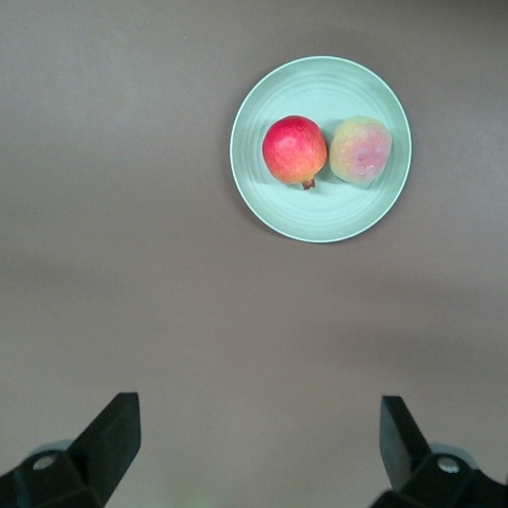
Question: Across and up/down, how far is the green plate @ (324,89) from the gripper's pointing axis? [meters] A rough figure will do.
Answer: 0.06 meters to the right / 0.23 meters up

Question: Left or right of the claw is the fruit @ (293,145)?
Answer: right

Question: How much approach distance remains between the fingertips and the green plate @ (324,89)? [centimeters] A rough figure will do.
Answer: 38 centimeters

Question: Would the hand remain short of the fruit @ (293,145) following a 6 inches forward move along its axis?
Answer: yes

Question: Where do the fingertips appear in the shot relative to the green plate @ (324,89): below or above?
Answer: below

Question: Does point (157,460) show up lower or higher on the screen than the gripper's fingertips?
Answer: lower

